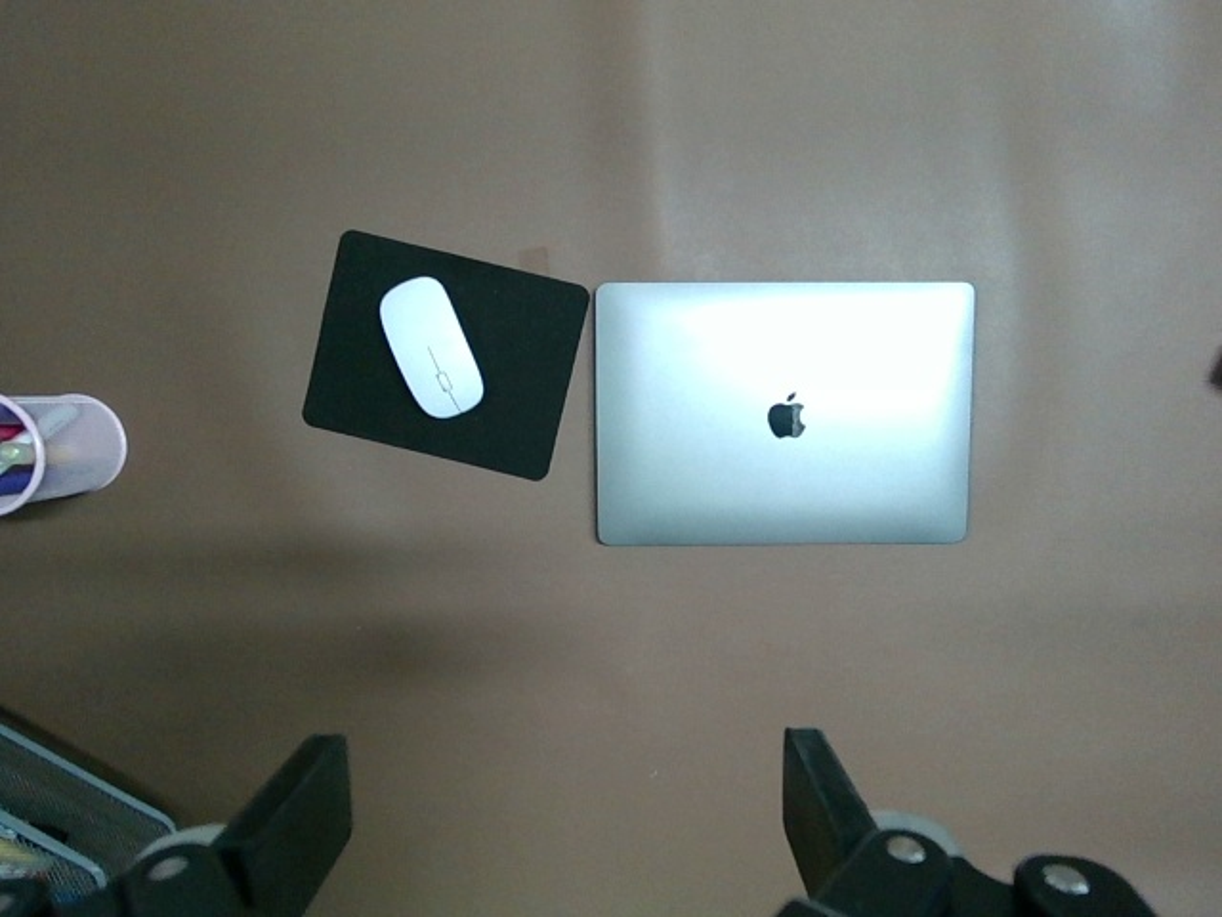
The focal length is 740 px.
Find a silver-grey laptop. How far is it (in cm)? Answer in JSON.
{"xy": [770, 411], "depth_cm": 59.6}
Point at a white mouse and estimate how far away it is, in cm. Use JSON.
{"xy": [426, 339], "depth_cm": 57.9}
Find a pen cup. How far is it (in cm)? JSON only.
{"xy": [62, 440], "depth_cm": 55.4}
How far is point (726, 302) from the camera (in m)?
0.590
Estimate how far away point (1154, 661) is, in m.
0.617
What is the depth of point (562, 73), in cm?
58.1
